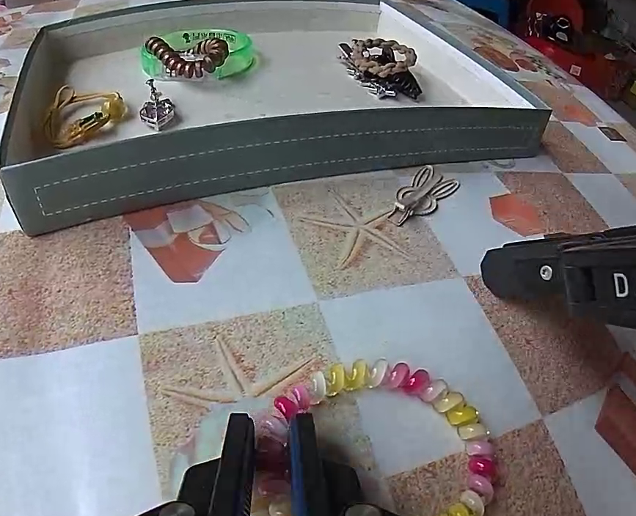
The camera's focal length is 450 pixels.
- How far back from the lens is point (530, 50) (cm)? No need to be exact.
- Estimated at 45 cm.
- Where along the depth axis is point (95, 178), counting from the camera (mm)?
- 160 mm, roughly.
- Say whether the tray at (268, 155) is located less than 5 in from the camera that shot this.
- no
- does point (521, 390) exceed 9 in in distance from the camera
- no
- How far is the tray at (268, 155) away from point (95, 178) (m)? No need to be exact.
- Looks like 0.07 m.
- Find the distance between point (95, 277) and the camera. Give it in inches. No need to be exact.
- Estimated at 6 in.
